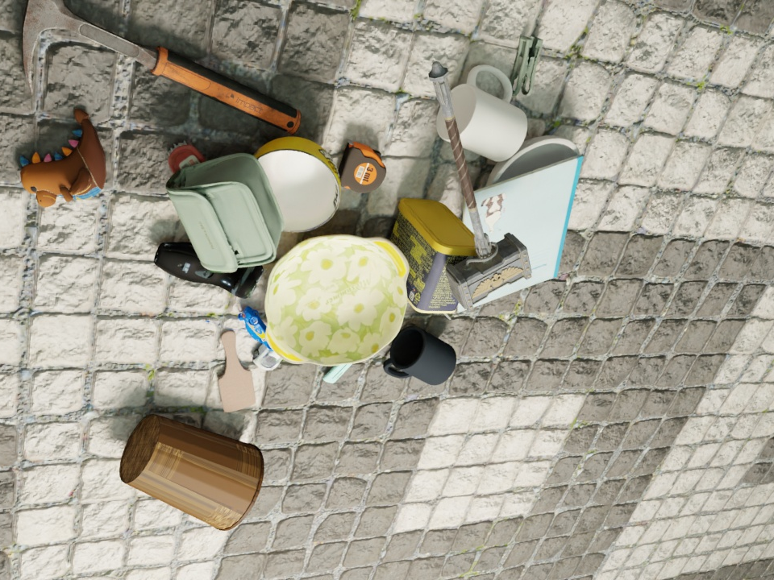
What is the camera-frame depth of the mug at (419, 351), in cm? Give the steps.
Opposite edges: (390, 345), (453, 371)
Actual span across the line of sight ≈ 10.7 cm
Span in pixels = √((453 - 390)² + (371 - 345)²) = 68 px
Focal length ≈ 740 px
Depth = focal length · actual span / span in pixels = 740 · 10.7 / 68 = 116.4 cm
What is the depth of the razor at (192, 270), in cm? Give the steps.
Opposite edges: (156, 250), (257, 284)
Actual span across the line of sight ≈ 13.3 cm
Span in pixels = √((257 - 156)² + (284 - 250)²) = 107 px
Depth = focal length · actual span / span in pixels = 740 · 13.3 / 107 = 92.0 cm
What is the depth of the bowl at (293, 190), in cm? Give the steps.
Opposite edges: (284, 136), (318, 227)
Actual span across the line of sight ≈ 11.7 cm
Span in pixels = √((318 - 284)² + (227 - 136)²) = 97 px
Depth = focal length · actual span / span in pixels = 740 · 11.7 / 97 = 89.3 cm
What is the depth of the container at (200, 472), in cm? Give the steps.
Opposite edges: (131, 433), (258, 496)
Actual span across the line of sight ≈ 20.3 cm
Span in pixels = √((258 - 131)² + (496 - 433)²) = 142 px
Depth = focal length · actual span / span in pixels = 740 · 20.3 / 142 = 105.8 cm
